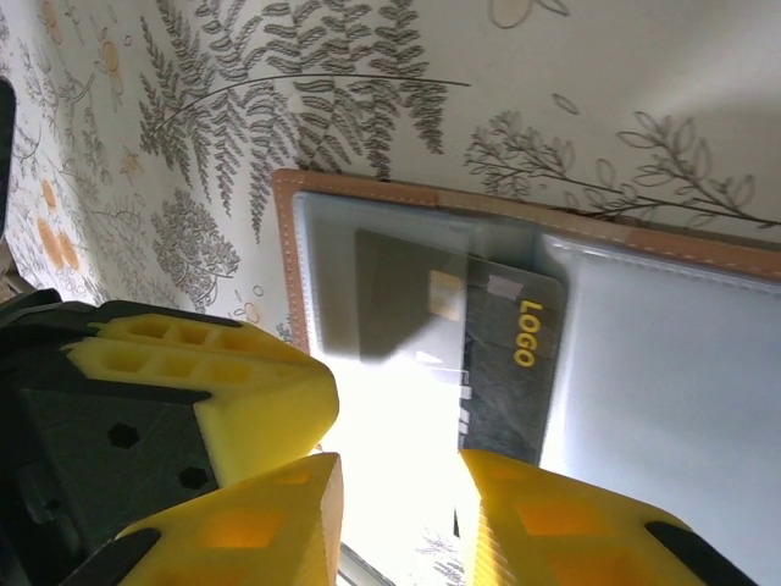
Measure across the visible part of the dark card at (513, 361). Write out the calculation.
Real span: about 2.2 cm
Edge pixels: (463, 354), (555, 368)
Span in the image = sqrt((555 - 463)^2 + (368 - 354)^2) = 93 px
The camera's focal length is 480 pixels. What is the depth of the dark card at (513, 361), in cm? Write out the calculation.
Distance = focal length * real span / span in the image = 480 * 2.2 / 93 = 11.4 cm
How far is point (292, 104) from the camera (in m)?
0.136
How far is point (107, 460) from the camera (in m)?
0.101
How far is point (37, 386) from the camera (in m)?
0.095
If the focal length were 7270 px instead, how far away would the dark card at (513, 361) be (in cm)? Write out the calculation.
Distance = focal length * real span / span in the image = 7270 * 2.2 / 93 = 172.0 cm
